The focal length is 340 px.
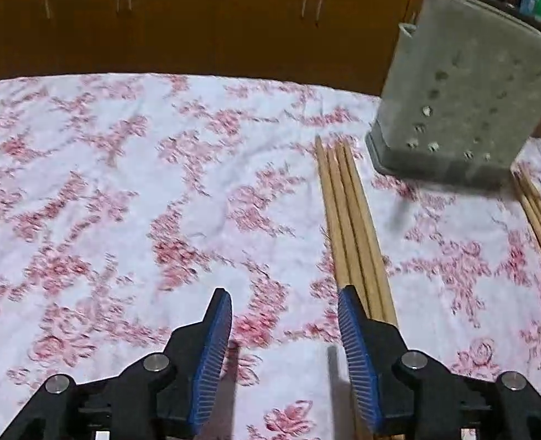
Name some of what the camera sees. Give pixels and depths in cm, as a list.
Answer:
- grey perforated utensil holder [463,96]: 19.9 cm
- floral tablecloth [66,211]: 19.3 cm

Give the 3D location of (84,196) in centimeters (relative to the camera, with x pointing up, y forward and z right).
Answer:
(1.5, 20.4, -12.5)

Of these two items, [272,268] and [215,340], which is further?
[272,268]

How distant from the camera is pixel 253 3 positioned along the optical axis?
1.128 metres

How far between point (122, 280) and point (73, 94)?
0.243 m

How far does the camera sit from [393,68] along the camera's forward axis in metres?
0.225

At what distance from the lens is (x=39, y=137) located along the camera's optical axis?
0.244m

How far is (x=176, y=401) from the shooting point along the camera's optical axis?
0.224 feet

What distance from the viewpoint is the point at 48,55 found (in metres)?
1.239

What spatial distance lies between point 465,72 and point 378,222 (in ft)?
0.392

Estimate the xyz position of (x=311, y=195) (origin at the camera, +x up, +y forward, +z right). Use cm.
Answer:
(1.6, 22.8, 2.7)

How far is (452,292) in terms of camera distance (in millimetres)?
182

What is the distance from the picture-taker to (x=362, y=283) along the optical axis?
18.0 centimetres

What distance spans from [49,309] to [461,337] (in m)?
0.222

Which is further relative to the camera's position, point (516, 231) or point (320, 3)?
point (320, 3)

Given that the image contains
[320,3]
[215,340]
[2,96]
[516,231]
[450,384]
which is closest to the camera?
[450,384]

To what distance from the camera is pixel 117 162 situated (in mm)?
229

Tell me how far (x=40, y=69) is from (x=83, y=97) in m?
1.513
